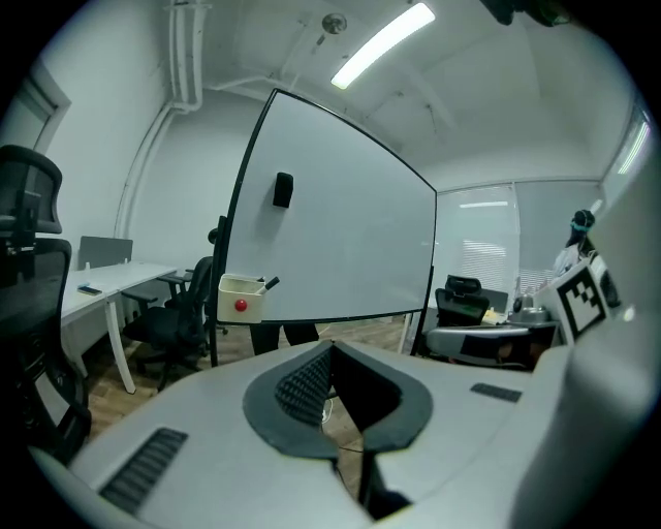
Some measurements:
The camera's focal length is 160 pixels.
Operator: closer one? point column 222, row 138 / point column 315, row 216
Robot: point column 315, row 216
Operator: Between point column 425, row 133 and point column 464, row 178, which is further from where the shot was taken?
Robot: point column 425, row 133
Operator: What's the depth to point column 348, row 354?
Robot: 0.09 meters
